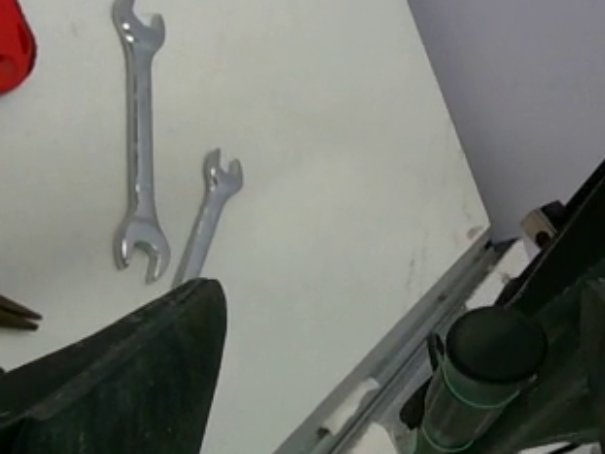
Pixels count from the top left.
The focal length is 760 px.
1. What's the depth to the surface at (208, 342), in cm? Just the number.
14.6
2. What's the depth to the surface at (243, 439), in cm? Just the number.
44.8
3. What's the depth to the surface at (406, 154), in cm? Just the number.
70.4
4. What's the depth to the surface at (95, 253), in cm? Just the number.
40.1
5. What's the depth to the surface at (313, 43), in cm? Just the number.
62.0
6. What's the depth to the surface at (175, 94), in cm? Just the number.
47.7
